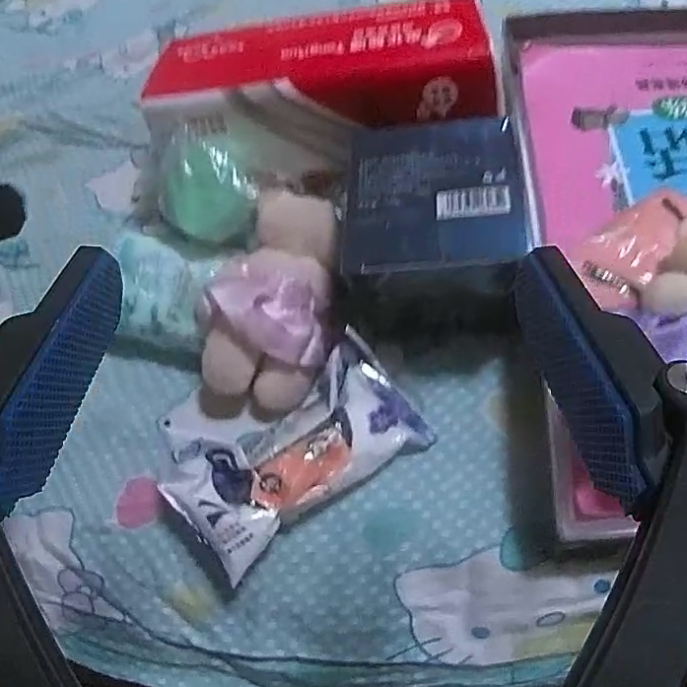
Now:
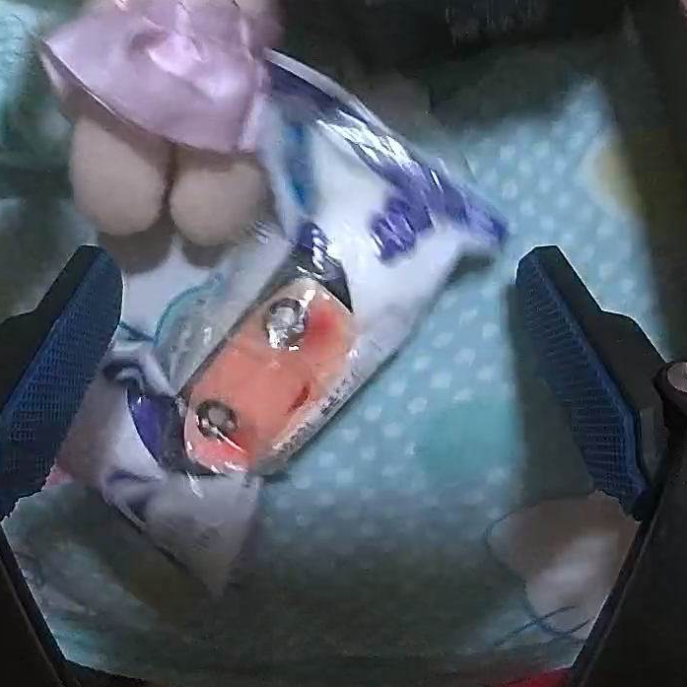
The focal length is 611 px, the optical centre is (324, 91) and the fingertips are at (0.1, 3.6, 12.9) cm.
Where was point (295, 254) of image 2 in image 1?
[331, 418]
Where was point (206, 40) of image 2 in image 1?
[292, 305]
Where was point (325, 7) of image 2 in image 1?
[356, 298]
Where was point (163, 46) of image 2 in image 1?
[269, 303]
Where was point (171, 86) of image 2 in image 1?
[270, 324]
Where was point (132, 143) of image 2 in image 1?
[242, 348]
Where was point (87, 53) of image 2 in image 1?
[232, 299]
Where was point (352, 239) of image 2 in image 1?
[359, 418]
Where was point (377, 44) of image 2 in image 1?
[381, 321]
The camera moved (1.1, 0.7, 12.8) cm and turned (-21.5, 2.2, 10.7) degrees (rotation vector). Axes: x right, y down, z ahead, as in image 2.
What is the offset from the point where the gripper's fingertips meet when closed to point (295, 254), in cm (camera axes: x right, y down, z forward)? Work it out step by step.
Match in image 1: (331, 418)
Lens distortion: too large to triangulate
Depth by eye ≈ 11.0 cm
Right of the camera = (x - centre x) × depth / focal length = (295 - 324) × 11.0 / 611 = -0.5 cm
Down from the camera = (y - centre y) × depth / focal length = (254 - 91) × 11.0 / 611 = 2.9 cm
Offset = (right, down, depth) - fingertips = (-0.5, 2.9, 11.0) - (0.1, 3.6, 12.9) = (-0.6, -0.7, -1.9) cm
If I closed now, would that point be between the fingertips? maybe
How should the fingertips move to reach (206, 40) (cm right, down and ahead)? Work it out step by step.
Match in image 1: (292, 305)
Lens distortion: small
Corrected for the turn = (292, 305) rotated by (21.5, -2.2, -10.7) degrees = (288, 73)
Shift in x = 288 - 206 = 82 px
Pixels from centre = 288 - 324 = -36 px
Depth = (focal length × move right - pixels from centre × move ahead) / shift = (611 × 1.1 - (-36) × 12.8) / 82 = (672.1 - (-460.8)) / 82 = 1132.9 / 82 = 13.8 cm
Right of the camera = (x - centre x) × depth / focal length = (206 - 324) × 13.8 / 611 = -2.7 cm
Down from the camera = (y - centre y) × depth / focal length = (40 - 91) × 13.8 / 611 = -1.2 cm
Offset = (right, down, depth) - fingertips = (-2.7, -1.2, 13.8) - (0.1, 3.6, 12.9) = (-2.8, -4.8, 0.9) cm
If I closed now, would that point be between the fingertips? no
